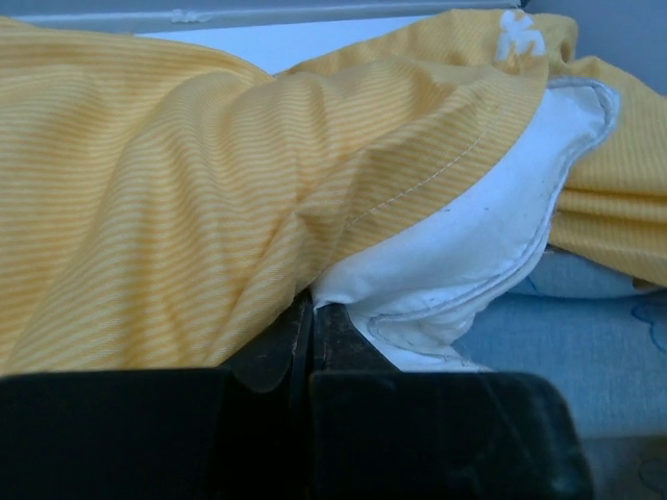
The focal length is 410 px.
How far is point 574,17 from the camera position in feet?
2.010

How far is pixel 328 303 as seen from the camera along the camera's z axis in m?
0.129

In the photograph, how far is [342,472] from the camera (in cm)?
3.0

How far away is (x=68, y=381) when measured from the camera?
3.5cm

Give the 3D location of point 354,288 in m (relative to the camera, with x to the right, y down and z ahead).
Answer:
(0.006, 0.011, 0.128)

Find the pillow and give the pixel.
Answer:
[469, 250]

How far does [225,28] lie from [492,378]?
49.4 centimetres

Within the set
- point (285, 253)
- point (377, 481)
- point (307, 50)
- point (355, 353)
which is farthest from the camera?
point (307, 50)

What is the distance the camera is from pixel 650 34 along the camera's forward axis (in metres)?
0.541

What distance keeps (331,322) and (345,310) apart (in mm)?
14

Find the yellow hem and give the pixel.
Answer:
[156,188]

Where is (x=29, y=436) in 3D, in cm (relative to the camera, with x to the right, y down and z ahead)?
(-2.4, 1.4, 3.2)

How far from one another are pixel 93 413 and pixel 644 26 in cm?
73.9

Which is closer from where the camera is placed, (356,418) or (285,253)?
(356,418)

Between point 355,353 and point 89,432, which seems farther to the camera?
point 355,353

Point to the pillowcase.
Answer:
(240, 177)

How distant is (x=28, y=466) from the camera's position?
0.101 ft

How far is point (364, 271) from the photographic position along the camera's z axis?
129 millimetres

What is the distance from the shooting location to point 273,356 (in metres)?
0.088
